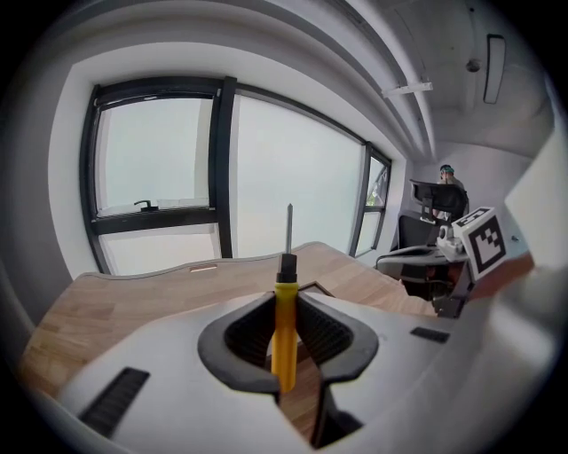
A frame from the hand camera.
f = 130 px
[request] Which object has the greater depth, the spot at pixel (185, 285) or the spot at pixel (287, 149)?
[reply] The spot at pixel (287, 149)
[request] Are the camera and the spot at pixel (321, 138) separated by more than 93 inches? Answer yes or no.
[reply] No
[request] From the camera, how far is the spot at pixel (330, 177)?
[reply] 52.1 inches
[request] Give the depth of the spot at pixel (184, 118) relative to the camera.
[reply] 22.3 inches
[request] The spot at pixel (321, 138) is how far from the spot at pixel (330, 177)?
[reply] 16.0 inches
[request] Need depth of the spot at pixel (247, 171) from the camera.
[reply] 35.0 inches
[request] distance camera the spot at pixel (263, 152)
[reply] 35.7 inches
